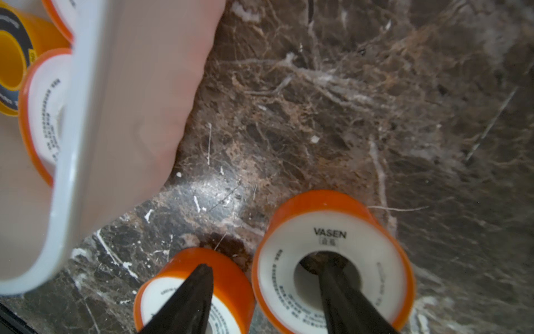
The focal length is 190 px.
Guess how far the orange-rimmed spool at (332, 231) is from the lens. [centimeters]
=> 7.8
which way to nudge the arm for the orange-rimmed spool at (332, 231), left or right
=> right
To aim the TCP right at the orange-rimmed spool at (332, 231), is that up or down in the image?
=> up
